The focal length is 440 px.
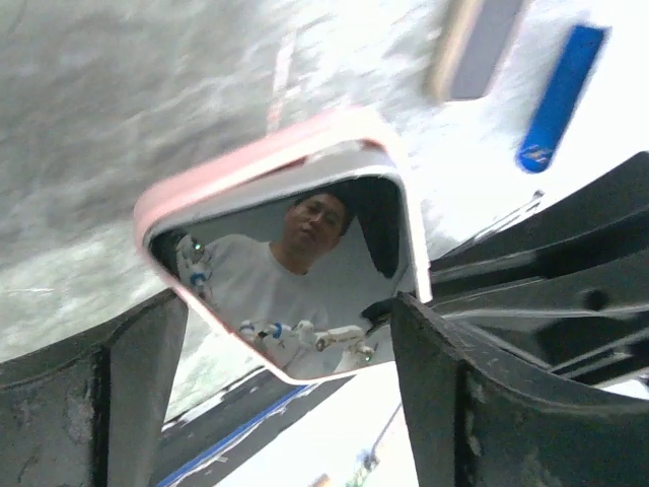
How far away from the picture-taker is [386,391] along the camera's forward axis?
0.652 metres

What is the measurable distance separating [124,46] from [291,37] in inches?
2.82

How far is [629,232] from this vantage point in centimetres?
16.8

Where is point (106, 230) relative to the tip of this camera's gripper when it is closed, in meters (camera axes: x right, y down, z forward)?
(-0.069, -0.023, 0.011)

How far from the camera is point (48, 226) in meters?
0.142

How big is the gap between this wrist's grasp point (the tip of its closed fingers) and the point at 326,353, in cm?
4.2

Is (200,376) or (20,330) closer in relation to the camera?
(20,330)

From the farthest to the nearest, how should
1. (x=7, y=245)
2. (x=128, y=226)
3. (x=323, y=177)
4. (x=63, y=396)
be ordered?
(x=128, y=226) > (x=7, y=245) > (x=323, y=177) > (x=63, y=396)

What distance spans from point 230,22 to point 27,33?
0.066 meters

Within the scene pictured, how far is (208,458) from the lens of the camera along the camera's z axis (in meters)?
0.311

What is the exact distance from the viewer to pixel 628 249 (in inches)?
6.64

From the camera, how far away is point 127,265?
0.575 ft

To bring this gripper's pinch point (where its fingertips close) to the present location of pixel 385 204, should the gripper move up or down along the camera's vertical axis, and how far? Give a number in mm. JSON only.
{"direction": "up", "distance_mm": 28}

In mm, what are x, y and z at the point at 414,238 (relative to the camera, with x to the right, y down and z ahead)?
(26, -1, 128)

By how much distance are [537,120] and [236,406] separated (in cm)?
42.3

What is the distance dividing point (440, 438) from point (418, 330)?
2.8 centimetres

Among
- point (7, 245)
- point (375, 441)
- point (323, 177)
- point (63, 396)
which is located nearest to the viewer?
point (63, 396)

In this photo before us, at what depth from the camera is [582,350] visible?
17.6 cm

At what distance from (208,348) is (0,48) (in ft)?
0.590

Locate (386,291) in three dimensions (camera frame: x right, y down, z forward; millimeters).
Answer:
(22, 17, 158)

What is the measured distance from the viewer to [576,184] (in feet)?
2.375

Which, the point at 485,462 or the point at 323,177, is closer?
the point at 485,462

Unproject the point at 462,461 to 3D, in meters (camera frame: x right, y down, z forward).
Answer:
(0.026, 0.041, 0.083)

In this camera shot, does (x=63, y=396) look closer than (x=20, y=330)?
Yes

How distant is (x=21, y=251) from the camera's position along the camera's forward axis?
0.139 meters

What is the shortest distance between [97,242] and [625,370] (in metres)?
0.211

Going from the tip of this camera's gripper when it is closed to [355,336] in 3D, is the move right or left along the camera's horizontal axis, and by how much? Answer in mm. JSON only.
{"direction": "right", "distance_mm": 25}
